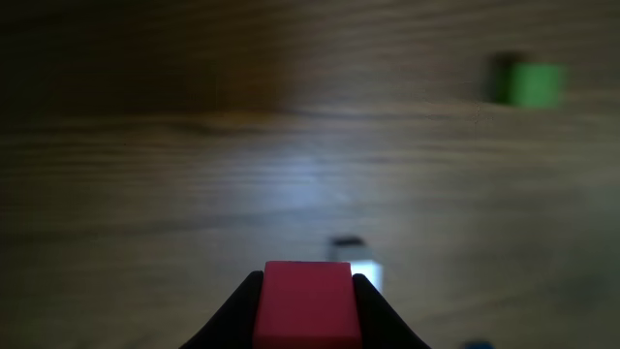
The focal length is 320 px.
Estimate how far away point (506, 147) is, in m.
0.229
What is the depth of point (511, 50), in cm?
21.2
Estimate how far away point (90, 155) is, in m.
0.199
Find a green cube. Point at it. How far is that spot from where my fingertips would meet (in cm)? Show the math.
Where the fingertips would meet: at (303, 291), depth ≈ 9.6 cm
Green cube: at (537, 80), depth ≈ 19.9 cm
Forward = object depth − fingertip depth = 19.9 − 9.6 = 10.3 cm
Right of the fingertips ≈ 15.0 cm
Down from the fingertips ≈ -9.6 cm
Distance = √(forward² + right² + down²) = √(10.3² + 15.0² + (-9.6)²) = 20.6 cm
